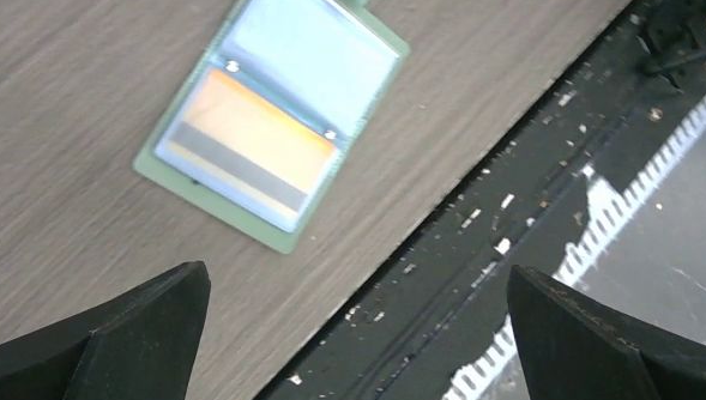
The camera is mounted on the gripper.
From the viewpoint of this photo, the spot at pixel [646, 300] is 17.3 inches away.
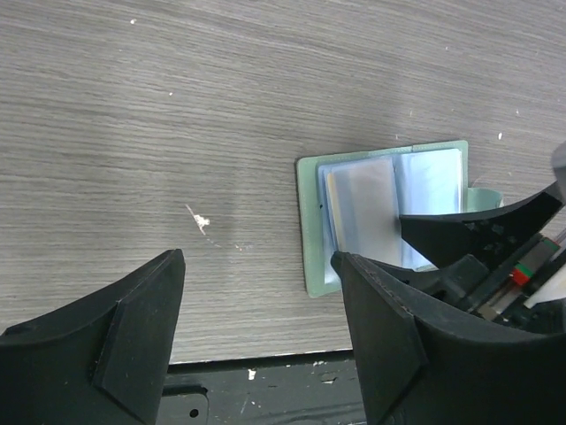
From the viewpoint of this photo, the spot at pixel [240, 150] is 10.1 inches away.
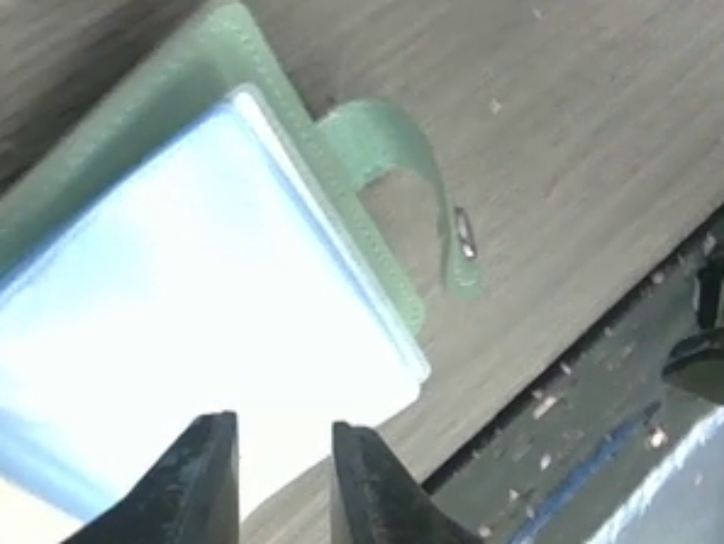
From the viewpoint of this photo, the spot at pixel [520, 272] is 11.7 inches away.
